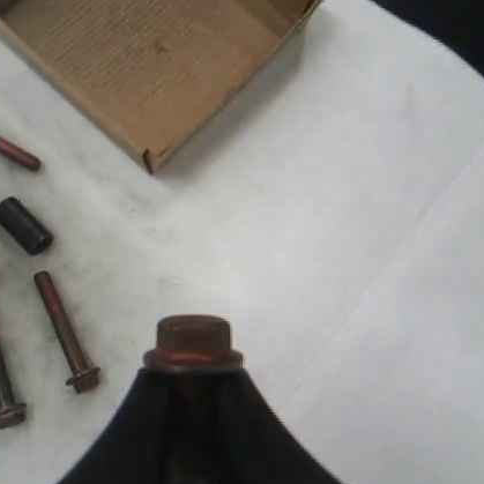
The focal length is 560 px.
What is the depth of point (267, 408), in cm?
9.7
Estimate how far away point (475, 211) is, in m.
0.349
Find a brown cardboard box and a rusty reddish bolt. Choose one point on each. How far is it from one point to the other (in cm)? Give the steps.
Brown cardboard box: pixel (150, 67), depth ~ 36.6 cm
Rusty reddish bolt: pixel (83, 379), depth ~ 31.4 cm
Gap across the image ~ 19.2 cm
Depth gap = 36.6 - 31.4 = 5.2 cm
Total distance = sqrt(gap across the image**2 + depth gap**2) = sqrt(19.2**2 + 5.2**2) = 19.9 cm
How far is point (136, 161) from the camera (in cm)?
34.6
